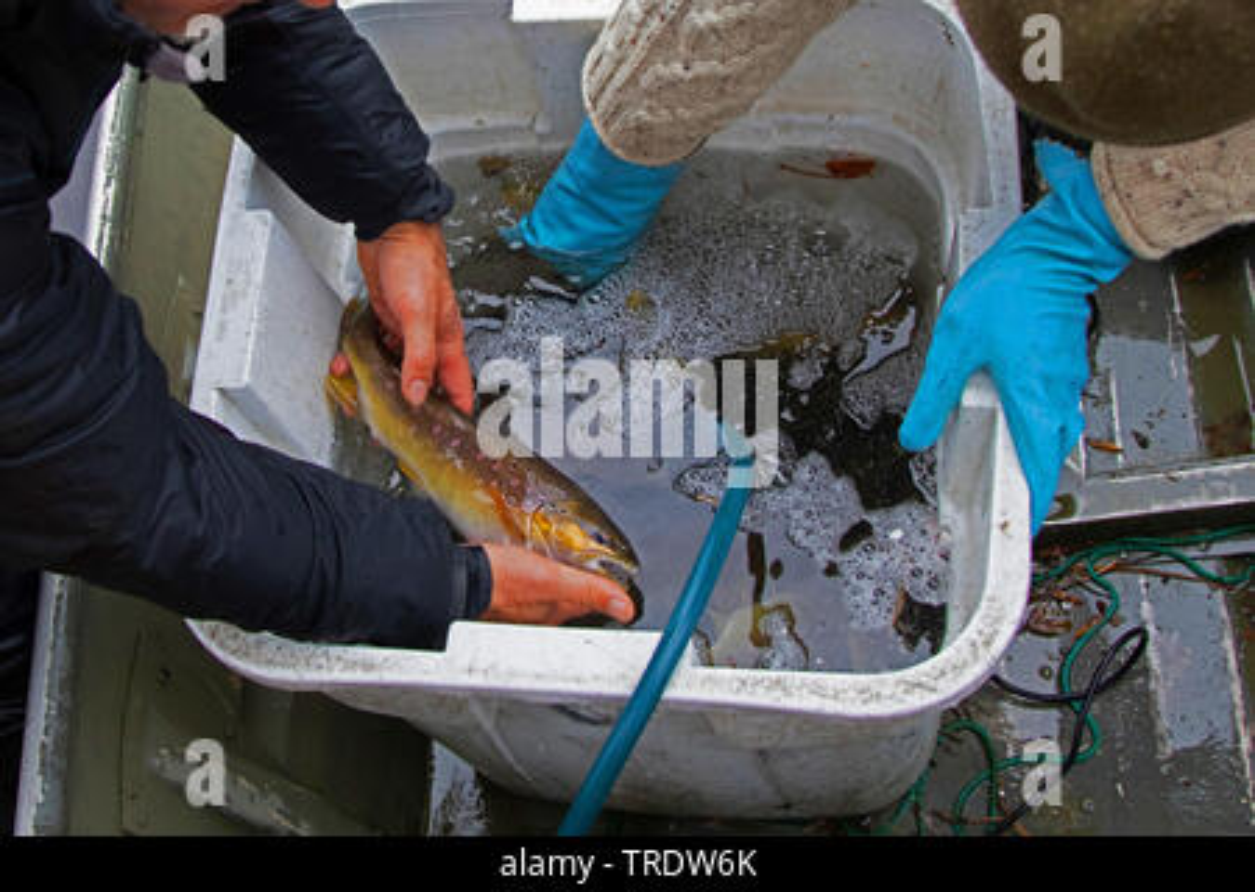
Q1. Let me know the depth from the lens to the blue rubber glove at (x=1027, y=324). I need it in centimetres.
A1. Somewhere near 118.3 centimetres.

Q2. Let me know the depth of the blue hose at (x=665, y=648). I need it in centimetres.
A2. Somewhere near 107.7 centimetres.

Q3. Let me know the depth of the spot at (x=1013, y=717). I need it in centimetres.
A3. Somewhere near 139.7 centimetres.

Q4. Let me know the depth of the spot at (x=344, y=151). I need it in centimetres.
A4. Somewhere near 123.4 centimetres.

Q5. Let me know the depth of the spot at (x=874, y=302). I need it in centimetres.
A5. Somewhere near 141.9 centimetres.

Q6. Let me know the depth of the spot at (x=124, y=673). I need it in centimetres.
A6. Somewhere near 114.7 centimetres.

